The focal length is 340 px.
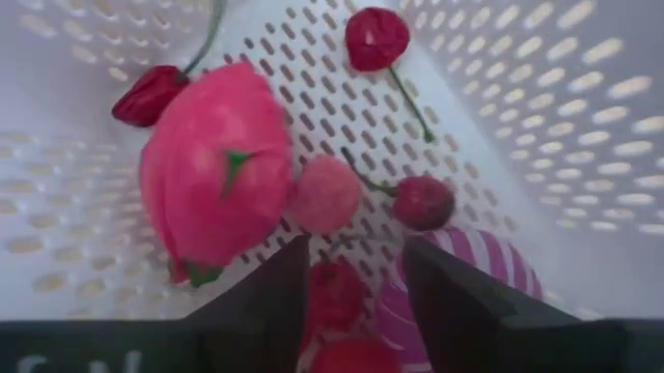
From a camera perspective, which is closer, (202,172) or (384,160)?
(202,172)

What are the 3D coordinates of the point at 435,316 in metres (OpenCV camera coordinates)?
(0.026, 0.031, 0.082)

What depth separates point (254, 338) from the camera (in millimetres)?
49

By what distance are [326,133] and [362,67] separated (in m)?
0.034

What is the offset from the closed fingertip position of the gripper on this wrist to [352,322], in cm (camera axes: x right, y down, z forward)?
(0.0, 3.9, 3.5)

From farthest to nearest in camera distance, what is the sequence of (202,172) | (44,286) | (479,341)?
(44,286) > (202,172) > (479,341)

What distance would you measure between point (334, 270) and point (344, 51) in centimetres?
10.0

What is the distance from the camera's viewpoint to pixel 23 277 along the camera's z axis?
0.137 m

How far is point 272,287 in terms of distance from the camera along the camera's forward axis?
69 millimetres

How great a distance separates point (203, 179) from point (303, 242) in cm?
3.4

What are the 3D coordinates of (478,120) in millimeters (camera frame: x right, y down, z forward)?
(72, -33, 161)

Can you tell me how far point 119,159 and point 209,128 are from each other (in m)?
0.075

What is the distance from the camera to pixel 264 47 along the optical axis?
0.502 feet

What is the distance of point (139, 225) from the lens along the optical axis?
0.145 metres

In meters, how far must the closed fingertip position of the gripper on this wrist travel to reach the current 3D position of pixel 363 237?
0.047

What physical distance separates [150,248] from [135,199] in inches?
0.87

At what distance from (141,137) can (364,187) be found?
10.2cm

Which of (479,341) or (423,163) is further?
(423,163)

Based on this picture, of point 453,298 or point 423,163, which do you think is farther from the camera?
point 423,163

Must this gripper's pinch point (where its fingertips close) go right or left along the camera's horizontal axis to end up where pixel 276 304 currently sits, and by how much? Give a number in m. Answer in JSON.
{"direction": "left", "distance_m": 0.020}

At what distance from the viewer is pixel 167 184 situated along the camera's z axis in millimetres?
98

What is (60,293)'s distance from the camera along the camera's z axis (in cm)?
13.9

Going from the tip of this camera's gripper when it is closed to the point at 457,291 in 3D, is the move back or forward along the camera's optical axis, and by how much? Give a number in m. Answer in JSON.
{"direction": "back", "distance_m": 0.038}

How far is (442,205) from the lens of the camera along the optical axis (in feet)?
0.497

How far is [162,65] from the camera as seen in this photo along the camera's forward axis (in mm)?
146

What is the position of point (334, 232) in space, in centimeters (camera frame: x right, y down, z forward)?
(0.3, 1.9, 15.1)

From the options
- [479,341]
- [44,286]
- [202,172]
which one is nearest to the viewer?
[479,341]
